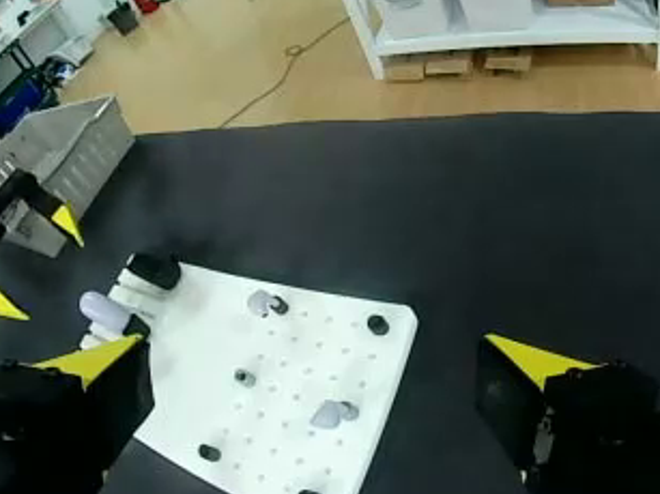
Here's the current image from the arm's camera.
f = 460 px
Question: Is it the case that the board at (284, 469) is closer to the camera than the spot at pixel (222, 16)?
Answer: yes

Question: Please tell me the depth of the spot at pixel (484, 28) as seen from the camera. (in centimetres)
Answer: 142.6 cm

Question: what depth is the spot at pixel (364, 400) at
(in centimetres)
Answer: 27.5 cm

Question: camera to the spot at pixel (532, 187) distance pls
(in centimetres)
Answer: 32.0 cm

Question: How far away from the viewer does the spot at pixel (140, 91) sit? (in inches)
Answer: 108.4 in

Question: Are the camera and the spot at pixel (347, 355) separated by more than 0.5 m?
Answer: no

